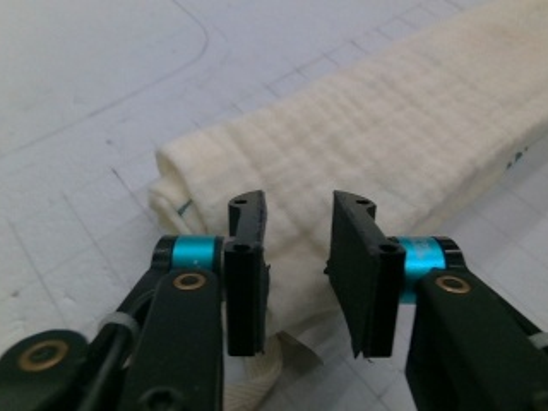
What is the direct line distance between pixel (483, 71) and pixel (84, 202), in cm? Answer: 17.6 centimetres
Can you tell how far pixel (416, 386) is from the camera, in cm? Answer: 7.1 centimetres
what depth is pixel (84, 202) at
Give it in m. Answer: 0.134 metres
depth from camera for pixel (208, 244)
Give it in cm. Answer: 8.2 centimetres
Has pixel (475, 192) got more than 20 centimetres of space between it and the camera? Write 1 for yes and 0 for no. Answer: 0
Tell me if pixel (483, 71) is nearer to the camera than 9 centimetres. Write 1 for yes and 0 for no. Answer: 0
